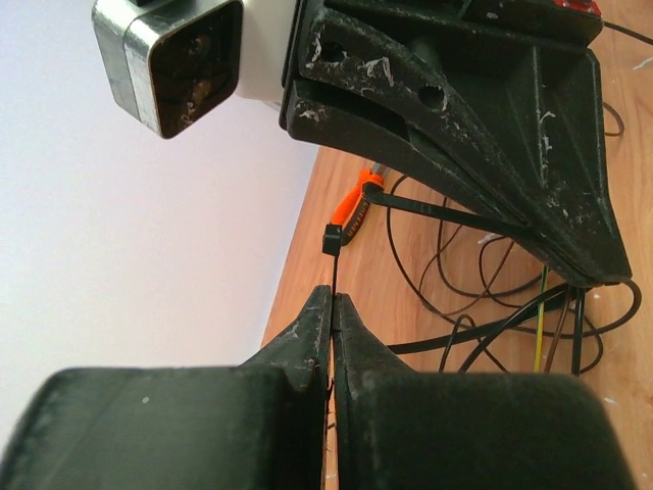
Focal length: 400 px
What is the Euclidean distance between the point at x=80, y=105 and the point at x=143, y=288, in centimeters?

about 30.0 centimeters

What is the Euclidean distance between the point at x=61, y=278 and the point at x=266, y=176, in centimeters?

about 36.1 centimeters

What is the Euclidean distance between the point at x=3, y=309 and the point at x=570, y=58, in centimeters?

about 60.5 centimeters

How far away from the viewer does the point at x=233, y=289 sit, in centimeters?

about 62.7 centimeters

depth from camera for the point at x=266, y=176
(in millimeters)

about 732 millimeters

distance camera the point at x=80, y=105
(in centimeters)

about 59.9 centimeters

